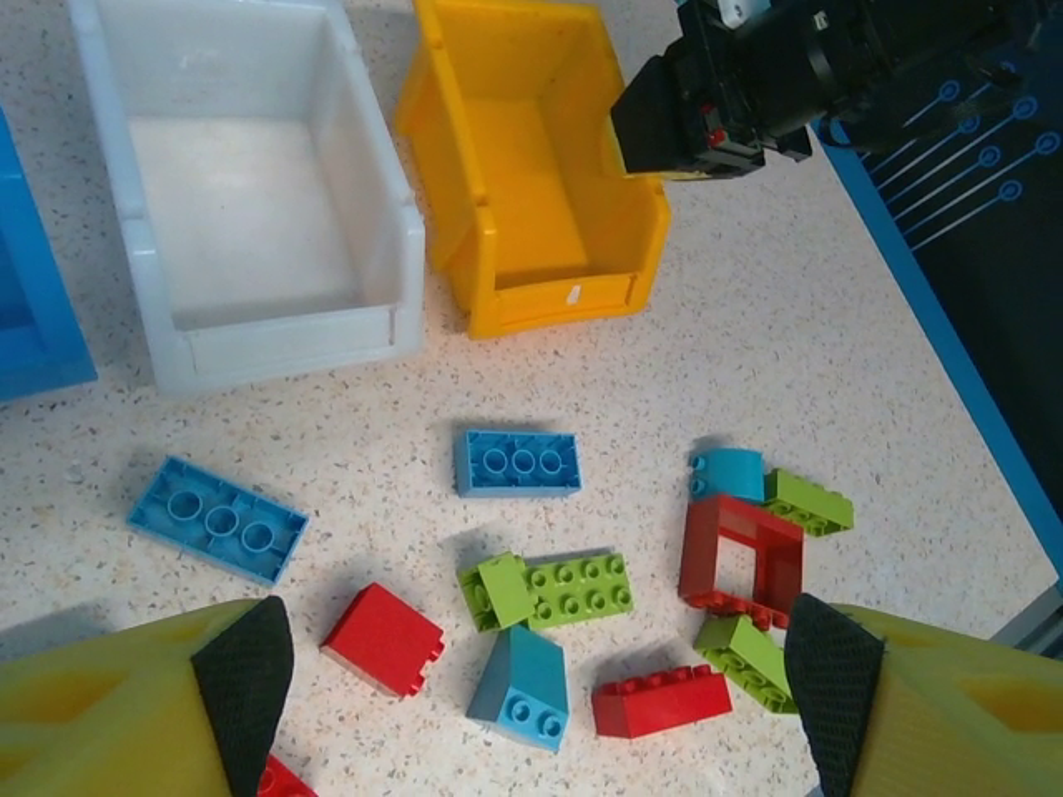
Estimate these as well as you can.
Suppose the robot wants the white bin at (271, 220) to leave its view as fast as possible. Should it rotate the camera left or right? right
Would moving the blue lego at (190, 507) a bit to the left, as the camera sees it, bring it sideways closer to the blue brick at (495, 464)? no
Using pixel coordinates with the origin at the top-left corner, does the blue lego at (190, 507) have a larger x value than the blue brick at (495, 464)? no
